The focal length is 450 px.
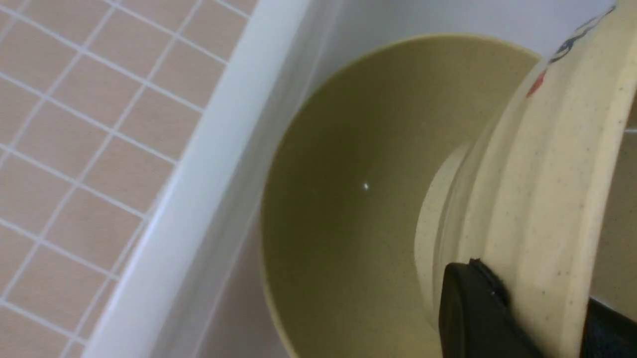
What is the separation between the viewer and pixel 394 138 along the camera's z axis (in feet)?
0.956

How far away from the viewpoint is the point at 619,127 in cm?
8.0

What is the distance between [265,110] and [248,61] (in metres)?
0.020

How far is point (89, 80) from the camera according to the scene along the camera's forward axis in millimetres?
304

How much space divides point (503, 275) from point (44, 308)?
0.903ft

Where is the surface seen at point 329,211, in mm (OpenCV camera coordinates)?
(5, 16, 267)

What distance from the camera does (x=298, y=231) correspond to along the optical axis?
0.800 ft

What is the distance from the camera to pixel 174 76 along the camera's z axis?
315 mm

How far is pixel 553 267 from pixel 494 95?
0.226 meters

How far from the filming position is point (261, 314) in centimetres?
28.9

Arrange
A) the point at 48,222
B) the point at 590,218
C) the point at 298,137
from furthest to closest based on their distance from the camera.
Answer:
1. the point at 48,222
2. the point at 298,137
3. the point at 590,218

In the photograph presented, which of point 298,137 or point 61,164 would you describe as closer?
point 298,137

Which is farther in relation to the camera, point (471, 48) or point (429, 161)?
point (429, 161)

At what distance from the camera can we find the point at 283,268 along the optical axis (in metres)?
0.229

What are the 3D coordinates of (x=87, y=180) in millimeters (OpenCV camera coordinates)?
(-150, -3, 290)

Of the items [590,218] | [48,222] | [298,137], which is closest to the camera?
[590,218]

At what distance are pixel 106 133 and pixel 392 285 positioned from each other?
0.695 ft

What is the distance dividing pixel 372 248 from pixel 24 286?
0.699ft

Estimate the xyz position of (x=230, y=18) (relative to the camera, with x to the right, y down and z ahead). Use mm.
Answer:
(-67, -122, 332)

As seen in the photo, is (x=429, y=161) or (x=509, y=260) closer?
(x=509, y=260)

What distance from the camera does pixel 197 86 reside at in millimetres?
318

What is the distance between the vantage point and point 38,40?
0.996ft

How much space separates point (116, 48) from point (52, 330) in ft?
0.614
